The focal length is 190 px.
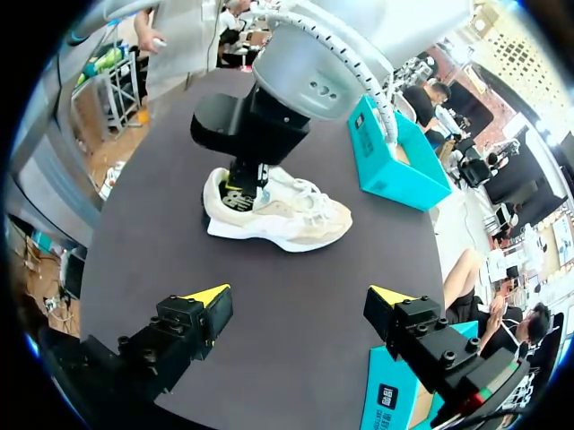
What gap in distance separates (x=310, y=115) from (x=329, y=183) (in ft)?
1.155

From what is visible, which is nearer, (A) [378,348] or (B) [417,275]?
(A) [378,348]

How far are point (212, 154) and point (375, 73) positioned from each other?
41.8cm

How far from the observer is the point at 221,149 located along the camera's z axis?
17.3 centimetres

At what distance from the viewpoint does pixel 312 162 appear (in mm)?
493

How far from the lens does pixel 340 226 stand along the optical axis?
1.168 feet

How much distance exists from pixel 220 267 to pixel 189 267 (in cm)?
5.8

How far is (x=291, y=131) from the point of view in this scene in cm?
16.3

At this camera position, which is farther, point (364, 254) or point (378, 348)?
point (364, 254)

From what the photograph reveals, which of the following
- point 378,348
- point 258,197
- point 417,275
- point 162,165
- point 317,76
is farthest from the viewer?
point 417,275

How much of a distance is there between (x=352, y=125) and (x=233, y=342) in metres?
0.724

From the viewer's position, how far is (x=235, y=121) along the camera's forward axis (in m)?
0.160

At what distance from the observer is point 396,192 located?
496 mm

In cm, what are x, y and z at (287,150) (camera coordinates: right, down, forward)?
(-1.3, -7.5, 19.3)

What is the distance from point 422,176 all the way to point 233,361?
60.1 centimetres

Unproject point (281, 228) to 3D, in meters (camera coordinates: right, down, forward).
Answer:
(-0.030, 0.014, 0.304)

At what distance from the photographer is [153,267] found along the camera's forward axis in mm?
261

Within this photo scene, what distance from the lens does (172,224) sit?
30.8cm

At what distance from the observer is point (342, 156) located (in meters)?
0.547

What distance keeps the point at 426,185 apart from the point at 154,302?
708mm

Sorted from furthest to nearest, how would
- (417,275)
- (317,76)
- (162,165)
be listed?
(417,275)
(162,165)
(317,76)

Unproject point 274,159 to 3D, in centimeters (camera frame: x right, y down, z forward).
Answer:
(-2.8, -6.9, 20.3)

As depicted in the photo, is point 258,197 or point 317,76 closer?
point 317,76
